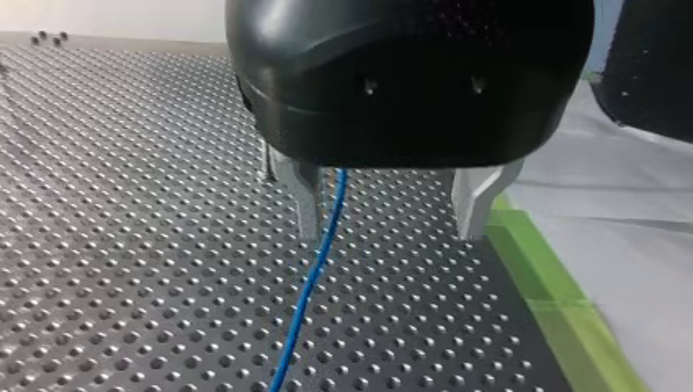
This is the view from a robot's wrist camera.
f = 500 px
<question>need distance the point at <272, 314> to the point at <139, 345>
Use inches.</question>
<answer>3.3in</answer>
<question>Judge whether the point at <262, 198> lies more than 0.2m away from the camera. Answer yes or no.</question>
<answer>Yes</answer>
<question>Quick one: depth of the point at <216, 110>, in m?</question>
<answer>0.594m</answer>
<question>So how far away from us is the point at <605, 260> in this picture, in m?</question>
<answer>0.427m</answer>
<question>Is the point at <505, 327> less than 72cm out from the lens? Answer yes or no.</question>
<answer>Yes</answer>
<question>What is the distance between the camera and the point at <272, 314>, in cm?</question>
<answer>33.9cm</answer>
